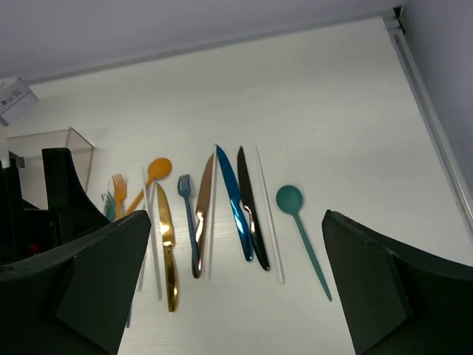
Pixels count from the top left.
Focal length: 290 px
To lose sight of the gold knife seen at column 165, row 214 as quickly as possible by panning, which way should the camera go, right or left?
Right.

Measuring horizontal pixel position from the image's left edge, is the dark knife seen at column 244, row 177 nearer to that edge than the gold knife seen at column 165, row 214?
No.

